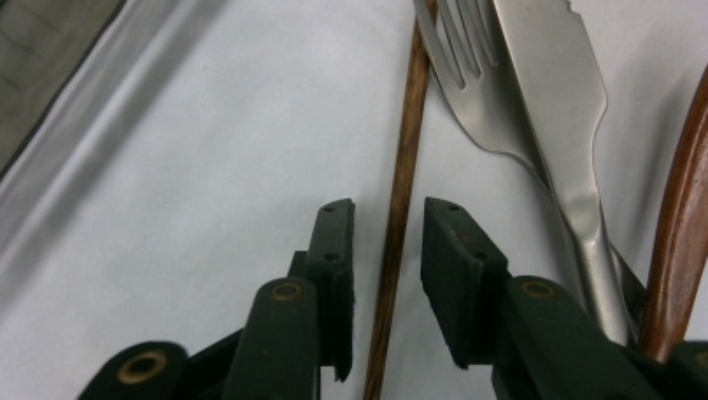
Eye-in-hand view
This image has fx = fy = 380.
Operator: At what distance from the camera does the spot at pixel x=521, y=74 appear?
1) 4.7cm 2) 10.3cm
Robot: 2
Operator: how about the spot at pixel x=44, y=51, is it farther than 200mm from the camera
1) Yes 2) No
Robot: 2
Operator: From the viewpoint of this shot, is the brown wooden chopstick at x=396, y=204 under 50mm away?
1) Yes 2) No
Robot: 2
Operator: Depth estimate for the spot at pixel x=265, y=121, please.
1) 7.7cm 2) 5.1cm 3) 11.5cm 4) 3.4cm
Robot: 3
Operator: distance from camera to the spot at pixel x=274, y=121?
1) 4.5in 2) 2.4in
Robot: 1
